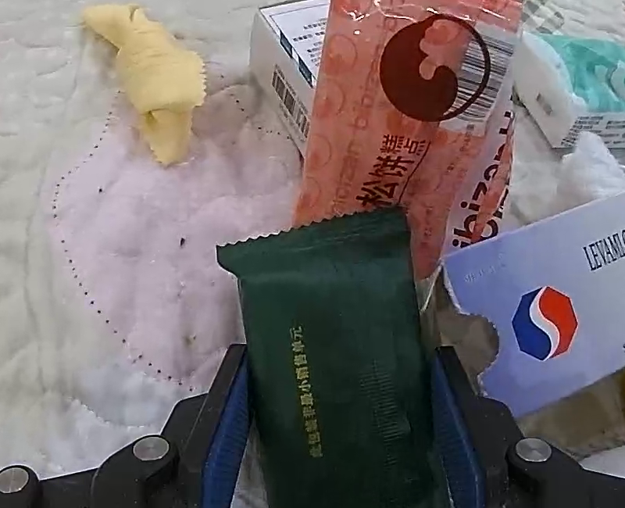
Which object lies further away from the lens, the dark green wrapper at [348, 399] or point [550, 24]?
Point [550, 24] lies farther out.
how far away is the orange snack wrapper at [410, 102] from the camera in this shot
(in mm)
Around 111 mm.
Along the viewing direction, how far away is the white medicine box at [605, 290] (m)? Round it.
About 0.11 m.
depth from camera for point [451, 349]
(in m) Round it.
I'd say 0.11 m.
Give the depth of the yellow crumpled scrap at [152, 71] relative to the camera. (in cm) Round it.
Roughly 15 cm from the viewpoint.
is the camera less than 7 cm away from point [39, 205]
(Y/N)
N
